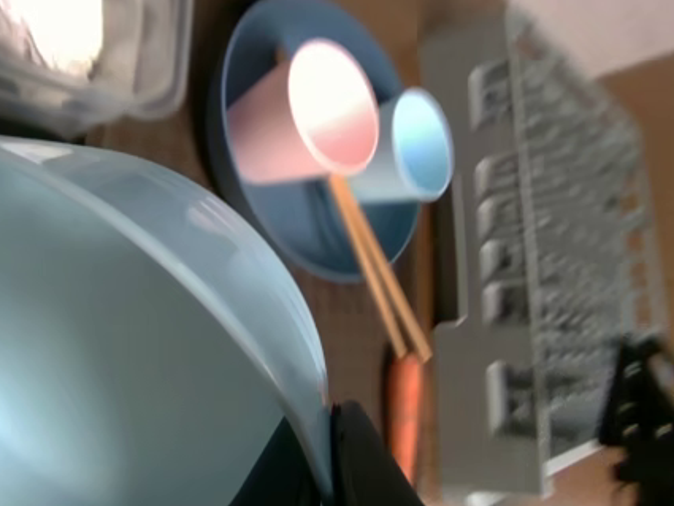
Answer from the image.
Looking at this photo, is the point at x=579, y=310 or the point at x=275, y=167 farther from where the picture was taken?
point at x=579, y=310
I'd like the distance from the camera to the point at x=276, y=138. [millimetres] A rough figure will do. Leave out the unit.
287
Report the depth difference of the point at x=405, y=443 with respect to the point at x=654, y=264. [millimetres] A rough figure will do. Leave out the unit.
-412
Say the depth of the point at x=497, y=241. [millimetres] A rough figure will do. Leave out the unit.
480
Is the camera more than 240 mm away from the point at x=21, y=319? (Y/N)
N
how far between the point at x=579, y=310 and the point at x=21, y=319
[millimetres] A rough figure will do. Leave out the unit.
722
